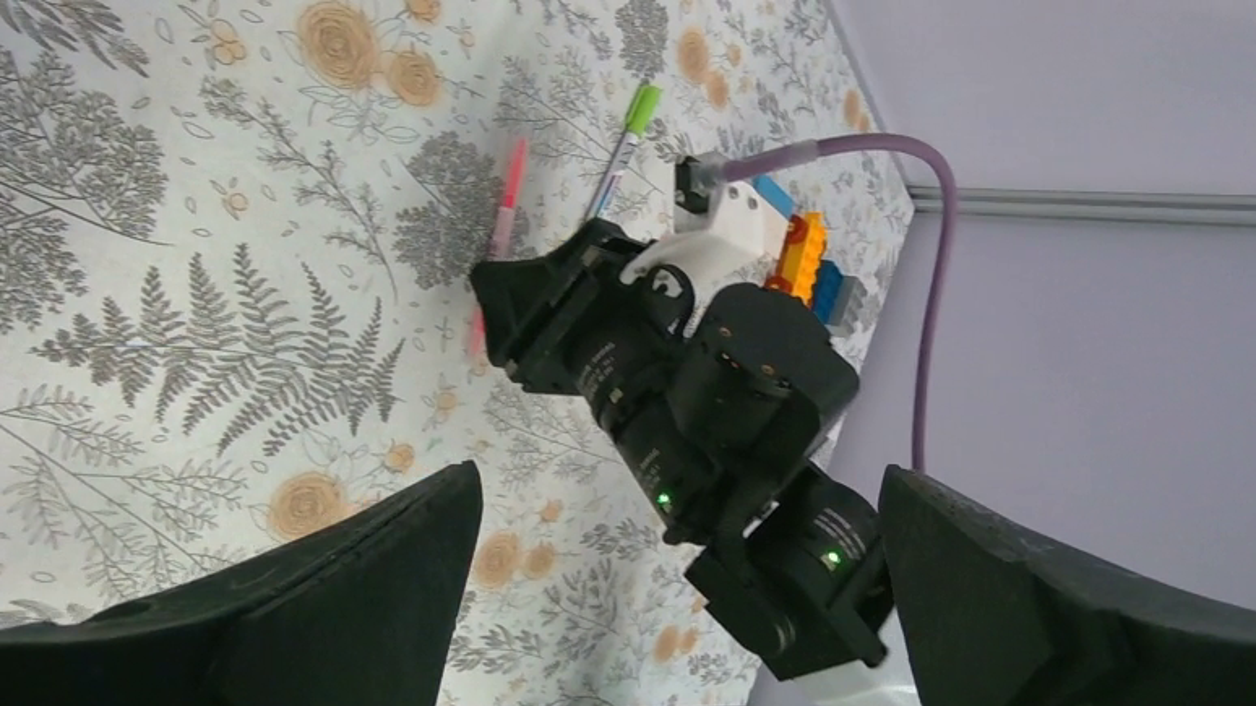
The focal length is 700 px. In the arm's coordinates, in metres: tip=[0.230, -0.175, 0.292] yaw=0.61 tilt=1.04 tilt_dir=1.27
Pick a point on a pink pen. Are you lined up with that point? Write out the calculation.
Pink pen: pixel (498, 244)
Where the gripper would land if lowered vertically: (180, 319)
Error right in the image: about 0.178 m
Error up in the image: about 0.019 m
Image right, in the arm's axes = (cos(yaw), sin(yaw)) = (cos(0.61), sin(0.61)) = (0.820, 0.573)
Image up, in the arm's axes = (-sin(yaw), cos(yaw)) = (-0.573, 0.820)
Move = error right * image right + error up * image up = 0.178 * (0.820, 0.573) + 0.019 * (-0.573, 0.820) = (0.135, 0.118) m
New position = tip + move = (0.230, -0.175) + (0.135, 0.118) = (0.365, -0.057) m
Length of the move = sqrt(0.135^2 + 0.118^2) = 0.179 m
Lined up (within 0.02 m)? 0.179 >= 0.02, so no
